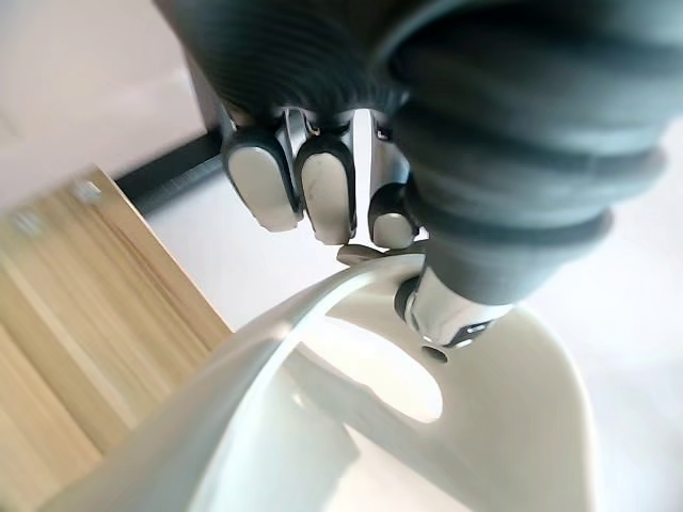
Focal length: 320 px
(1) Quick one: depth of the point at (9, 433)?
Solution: 9.3 cm.
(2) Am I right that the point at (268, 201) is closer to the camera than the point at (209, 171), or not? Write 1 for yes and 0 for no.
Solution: 1
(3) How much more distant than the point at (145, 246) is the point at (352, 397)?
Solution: 2.7 cm.
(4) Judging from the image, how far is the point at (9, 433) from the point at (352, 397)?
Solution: 12.7 cm.
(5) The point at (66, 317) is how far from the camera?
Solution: 12.3 cm.
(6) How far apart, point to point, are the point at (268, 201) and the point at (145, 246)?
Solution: 8.2 cm.
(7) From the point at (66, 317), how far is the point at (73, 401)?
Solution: 3.1 cm.
